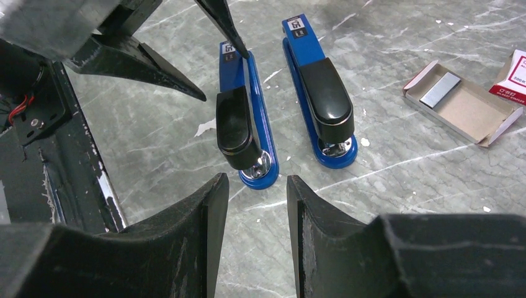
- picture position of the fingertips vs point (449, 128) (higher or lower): Lower.
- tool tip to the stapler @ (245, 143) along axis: 4.2 centimetres.
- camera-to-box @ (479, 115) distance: 21.8 centimetres.
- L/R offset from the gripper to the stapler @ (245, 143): Left by 1.0 centimetres.
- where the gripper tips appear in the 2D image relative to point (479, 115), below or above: Below.
